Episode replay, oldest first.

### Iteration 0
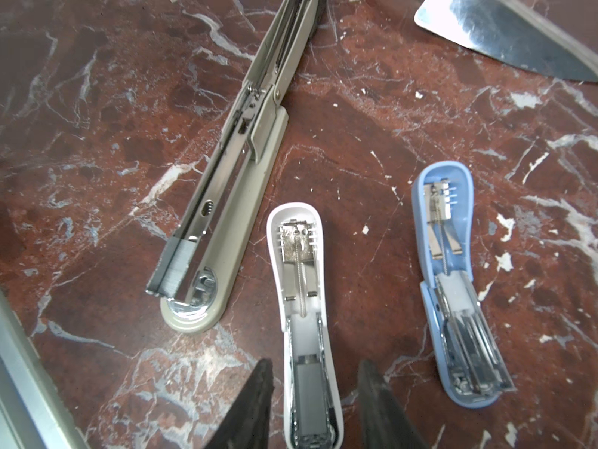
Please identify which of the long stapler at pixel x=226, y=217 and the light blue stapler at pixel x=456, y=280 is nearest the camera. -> the light blue stapler

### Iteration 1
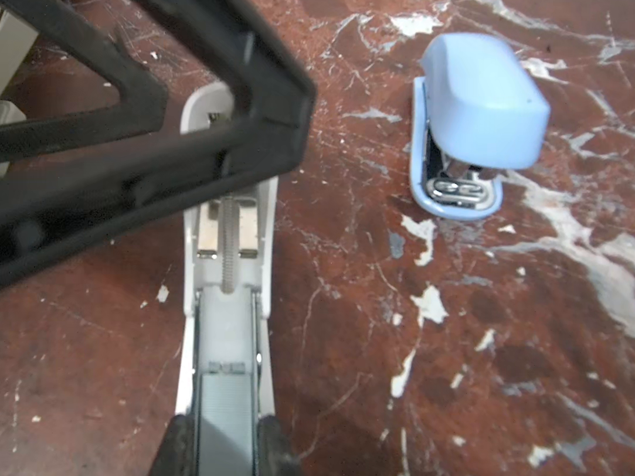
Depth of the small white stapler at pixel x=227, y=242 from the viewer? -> around 4.2 inches
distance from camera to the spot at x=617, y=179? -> around 6.5 inches
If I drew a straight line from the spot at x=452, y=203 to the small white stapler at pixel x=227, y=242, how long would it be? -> around 3.1 inches
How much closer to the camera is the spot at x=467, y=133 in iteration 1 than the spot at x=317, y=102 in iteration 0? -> 2.9 inches
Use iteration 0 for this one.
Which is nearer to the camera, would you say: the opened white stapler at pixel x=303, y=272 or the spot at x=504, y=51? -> the opened white stapler at pixel x=303, y=272
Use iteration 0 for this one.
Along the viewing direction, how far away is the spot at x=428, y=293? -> around 5.3 inches
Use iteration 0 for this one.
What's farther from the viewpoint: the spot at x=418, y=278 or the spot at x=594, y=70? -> the spot at x=594, y=70
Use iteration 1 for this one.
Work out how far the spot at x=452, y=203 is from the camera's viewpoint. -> around 5.7 inches
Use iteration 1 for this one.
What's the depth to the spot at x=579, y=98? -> around 7.1 inches
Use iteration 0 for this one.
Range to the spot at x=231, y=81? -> around 8.4 inches
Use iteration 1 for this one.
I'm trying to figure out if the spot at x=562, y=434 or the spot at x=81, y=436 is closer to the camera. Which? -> the spot at x=81, y=436
